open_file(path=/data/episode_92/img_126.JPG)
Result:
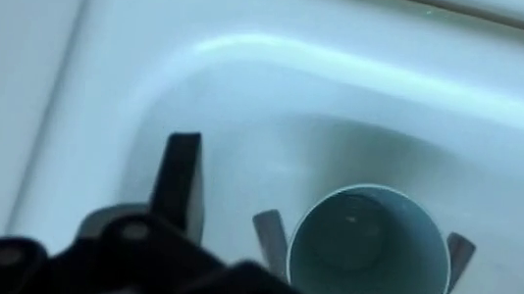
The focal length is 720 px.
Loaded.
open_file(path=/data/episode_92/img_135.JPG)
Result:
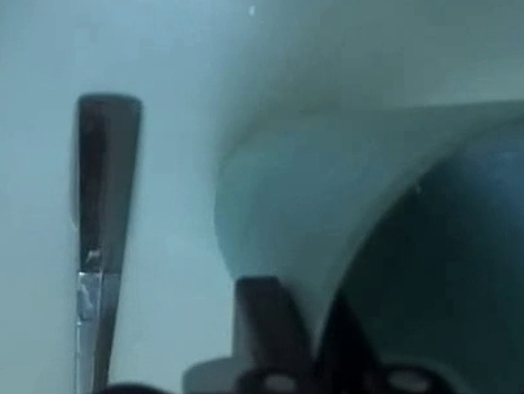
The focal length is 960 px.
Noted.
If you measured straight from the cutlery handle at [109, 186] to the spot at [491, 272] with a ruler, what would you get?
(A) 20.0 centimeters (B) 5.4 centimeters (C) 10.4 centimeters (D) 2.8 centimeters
C
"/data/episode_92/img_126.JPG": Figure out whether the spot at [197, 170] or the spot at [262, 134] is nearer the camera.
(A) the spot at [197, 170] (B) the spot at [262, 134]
A
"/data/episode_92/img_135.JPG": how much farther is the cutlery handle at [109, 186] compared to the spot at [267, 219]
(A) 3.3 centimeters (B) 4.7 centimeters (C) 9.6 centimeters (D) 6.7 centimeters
D
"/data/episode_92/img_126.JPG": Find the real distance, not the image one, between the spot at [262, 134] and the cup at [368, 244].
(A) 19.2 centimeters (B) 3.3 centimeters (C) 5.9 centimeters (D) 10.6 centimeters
D
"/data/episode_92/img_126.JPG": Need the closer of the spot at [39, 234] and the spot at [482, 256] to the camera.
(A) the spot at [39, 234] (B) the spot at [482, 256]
A
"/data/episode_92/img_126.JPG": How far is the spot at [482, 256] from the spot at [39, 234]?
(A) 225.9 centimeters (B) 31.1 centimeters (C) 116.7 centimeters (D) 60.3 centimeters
B
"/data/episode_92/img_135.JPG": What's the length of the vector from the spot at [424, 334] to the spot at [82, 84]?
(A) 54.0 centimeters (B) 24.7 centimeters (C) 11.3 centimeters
C
